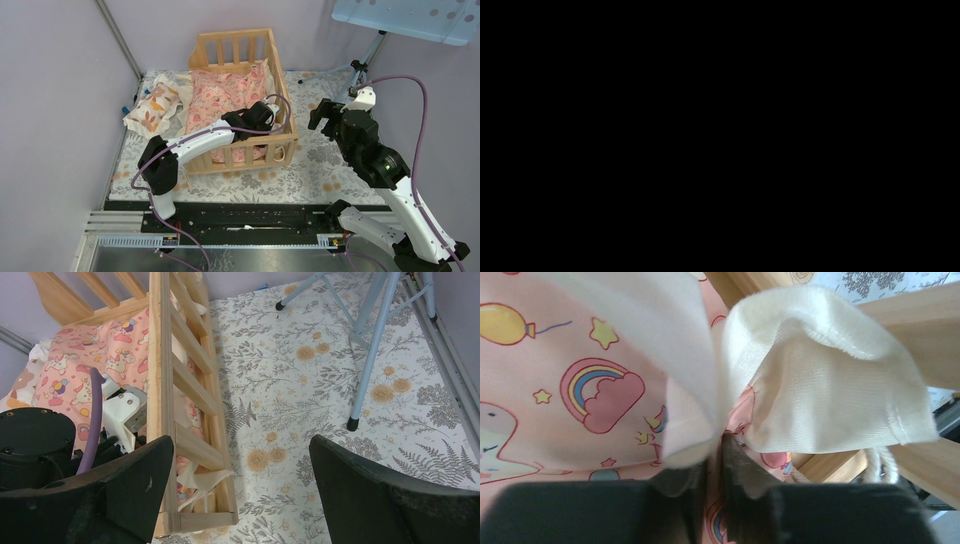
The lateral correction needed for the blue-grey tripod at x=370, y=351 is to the right.
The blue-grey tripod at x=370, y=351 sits 0.393 meters from the camera.
